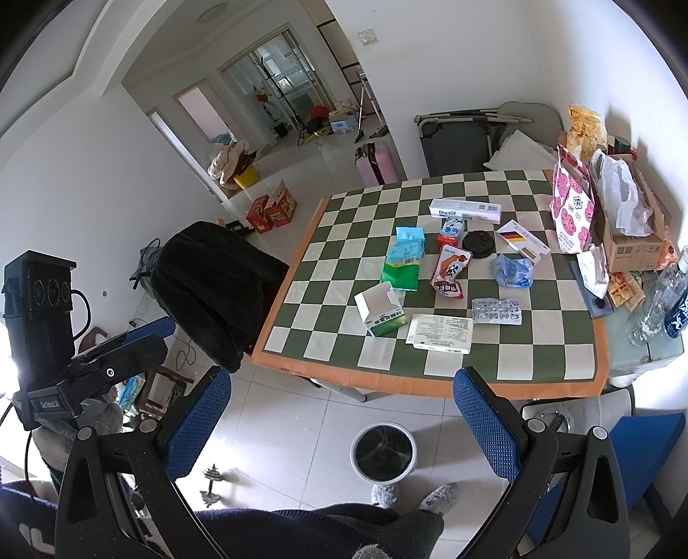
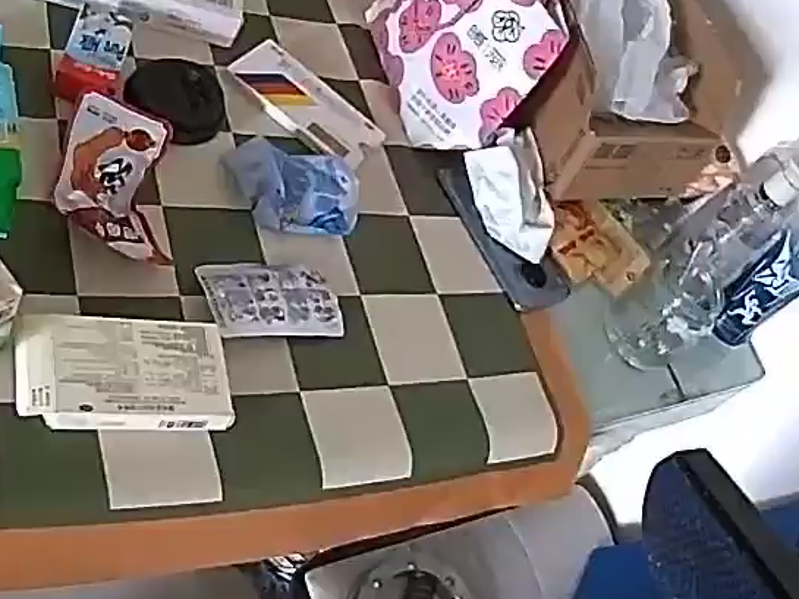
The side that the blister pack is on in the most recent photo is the left.
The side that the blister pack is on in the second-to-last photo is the right.
